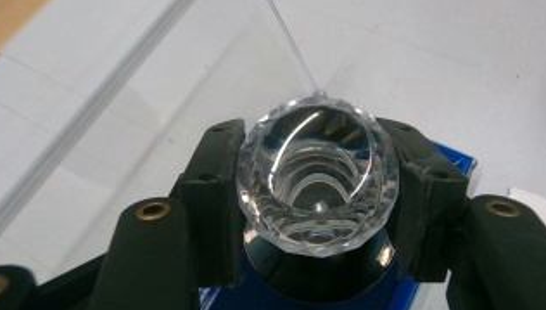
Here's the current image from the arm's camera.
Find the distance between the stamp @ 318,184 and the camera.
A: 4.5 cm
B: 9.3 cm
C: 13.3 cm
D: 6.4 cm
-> B
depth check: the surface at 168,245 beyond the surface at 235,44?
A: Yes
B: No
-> B
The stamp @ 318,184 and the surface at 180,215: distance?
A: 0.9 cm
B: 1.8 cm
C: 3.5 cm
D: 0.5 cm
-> C
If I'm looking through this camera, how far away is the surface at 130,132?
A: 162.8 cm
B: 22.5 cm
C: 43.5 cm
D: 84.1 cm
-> B
